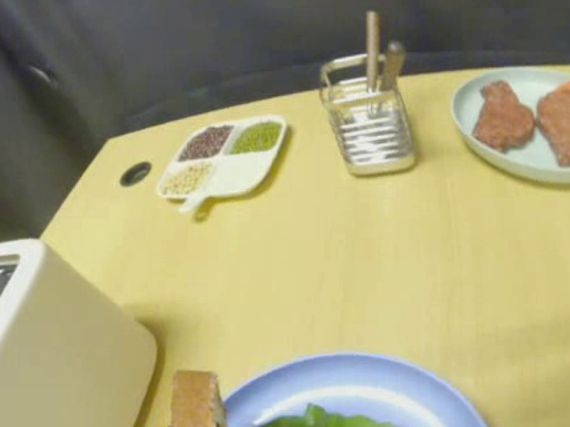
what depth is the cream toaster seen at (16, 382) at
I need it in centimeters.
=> Approx. 20.5 cm.
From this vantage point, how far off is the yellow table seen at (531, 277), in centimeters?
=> Approx. 30.3 cm.
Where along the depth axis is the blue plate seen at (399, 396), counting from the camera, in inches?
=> Approx. 9.8 in.
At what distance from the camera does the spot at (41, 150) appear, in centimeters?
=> Approx. 81.2 cm.
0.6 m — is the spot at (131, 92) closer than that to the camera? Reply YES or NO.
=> NO.
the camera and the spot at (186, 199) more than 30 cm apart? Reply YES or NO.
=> YES.
